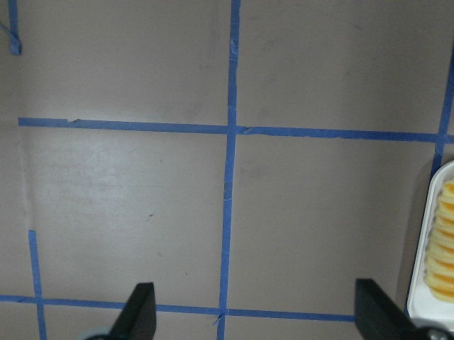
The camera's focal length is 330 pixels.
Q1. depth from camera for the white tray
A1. 420mm

